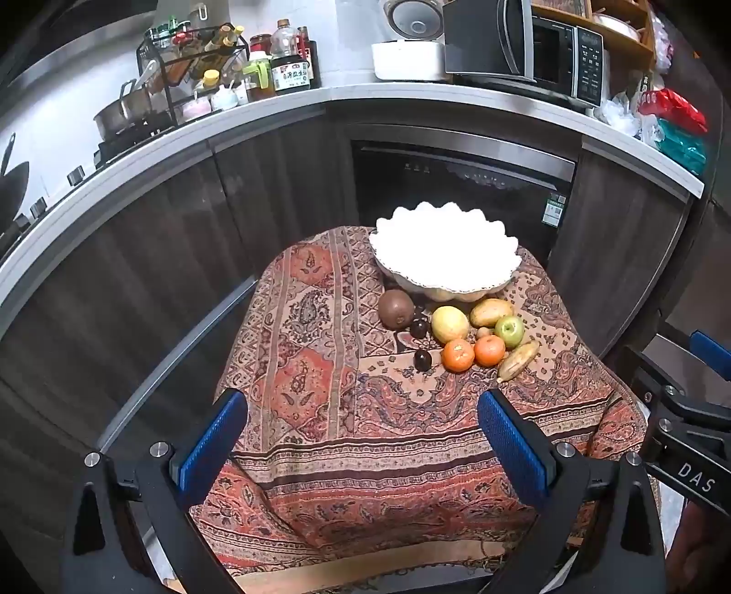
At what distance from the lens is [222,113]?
0.382m

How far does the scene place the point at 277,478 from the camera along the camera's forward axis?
0.937 feet

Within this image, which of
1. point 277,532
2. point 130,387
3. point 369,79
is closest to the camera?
point 277,532

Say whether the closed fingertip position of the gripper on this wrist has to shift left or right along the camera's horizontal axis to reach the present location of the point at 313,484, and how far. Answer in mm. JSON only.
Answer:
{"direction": "left", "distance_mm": 57}

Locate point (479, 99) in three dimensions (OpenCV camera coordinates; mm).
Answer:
(248, -445, 428)

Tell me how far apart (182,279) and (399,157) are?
60.5 centimetres

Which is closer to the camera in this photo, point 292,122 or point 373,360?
point 373,360

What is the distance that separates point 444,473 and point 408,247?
0.432m

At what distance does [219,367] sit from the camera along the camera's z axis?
2.118 ft

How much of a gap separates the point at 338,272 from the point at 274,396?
11.11 inches

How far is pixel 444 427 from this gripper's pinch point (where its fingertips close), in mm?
248

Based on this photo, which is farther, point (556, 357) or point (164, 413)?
point (164, 413)

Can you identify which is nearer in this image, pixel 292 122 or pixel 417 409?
pixel 417 409

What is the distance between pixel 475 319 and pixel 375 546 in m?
0.367

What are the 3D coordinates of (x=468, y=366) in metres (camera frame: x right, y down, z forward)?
(0.147, 0.077, 0.364)

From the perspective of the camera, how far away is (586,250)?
529 millimetres

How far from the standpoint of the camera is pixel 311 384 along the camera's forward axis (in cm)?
38.3

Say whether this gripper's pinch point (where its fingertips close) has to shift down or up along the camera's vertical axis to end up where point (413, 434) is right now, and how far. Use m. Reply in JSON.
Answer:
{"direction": "down", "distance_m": 0.120}

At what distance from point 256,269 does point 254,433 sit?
437mm

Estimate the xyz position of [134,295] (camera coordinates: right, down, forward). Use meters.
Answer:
(-0.417, -0.027, 0.391)

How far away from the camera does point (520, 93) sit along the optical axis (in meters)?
0.520

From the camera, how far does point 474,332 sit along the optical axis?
0.426 metres

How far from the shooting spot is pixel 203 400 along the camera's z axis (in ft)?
2.024

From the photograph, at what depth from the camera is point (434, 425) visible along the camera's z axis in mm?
329

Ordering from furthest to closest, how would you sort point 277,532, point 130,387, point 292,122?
point 292,122
point 130,387
point 277,532

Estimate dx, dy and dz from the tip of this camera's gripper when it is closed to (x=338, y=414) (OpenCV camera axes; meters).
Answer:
(-0.031, 0.102, 0.222)

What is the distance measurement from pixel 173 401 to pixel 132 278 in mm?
317
